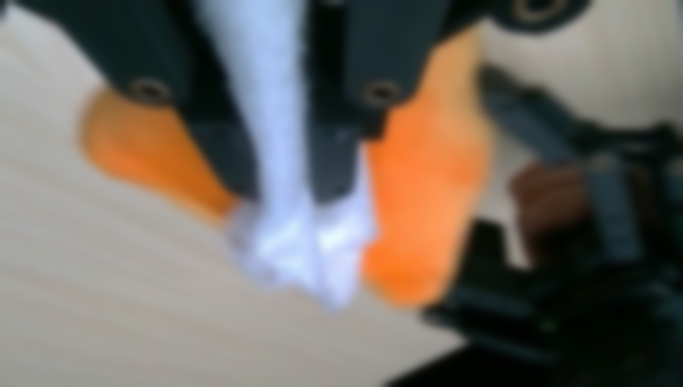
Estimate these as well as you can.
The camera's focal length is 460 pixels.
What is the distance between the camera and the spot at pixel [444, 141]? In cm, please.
about 12.7cm
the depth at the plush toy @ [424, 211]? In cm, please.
about 14.6cm
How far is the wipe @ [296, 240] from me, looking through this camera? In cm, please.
about 12.8cm
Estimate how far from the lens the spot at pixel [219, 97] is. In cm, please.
about 7.7cm
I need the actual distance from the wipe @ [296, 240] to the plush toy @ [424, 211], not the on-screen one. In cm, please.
about 4.4cm
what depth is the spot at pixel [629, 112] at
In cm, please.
about 31.2cm
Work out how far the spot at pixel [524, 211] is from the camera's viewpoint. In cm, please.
about 22.1cm
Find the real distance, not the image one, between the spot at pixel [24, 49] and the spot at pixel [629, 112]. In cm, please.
about 35.2cm
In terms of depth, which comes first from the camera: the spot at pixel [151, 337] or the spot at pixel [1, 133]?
the spot at pixel [1, 133]
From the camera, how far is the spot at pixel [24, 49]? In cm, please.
about 19.4cm
